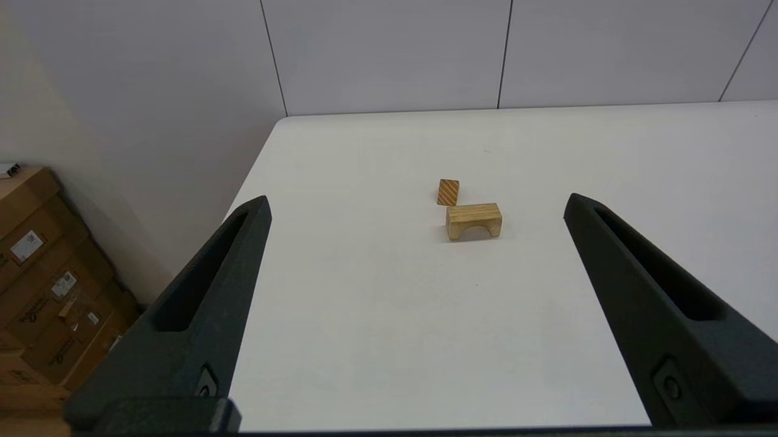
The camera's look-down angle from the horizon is 40°.
